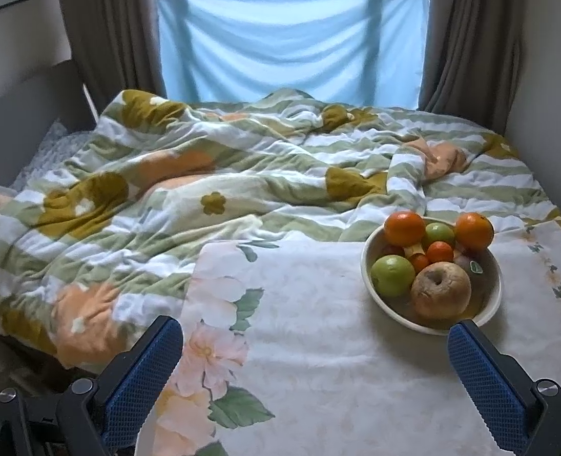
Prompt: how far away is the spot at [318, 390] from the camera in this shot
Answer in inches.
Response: Somewhere near 12.0 inches.

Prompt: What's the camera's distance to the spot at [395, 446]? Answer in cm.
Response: Roughly 24.7 centimetres from the viewpoint.

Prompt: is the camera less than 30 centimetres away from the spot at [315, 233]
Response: no

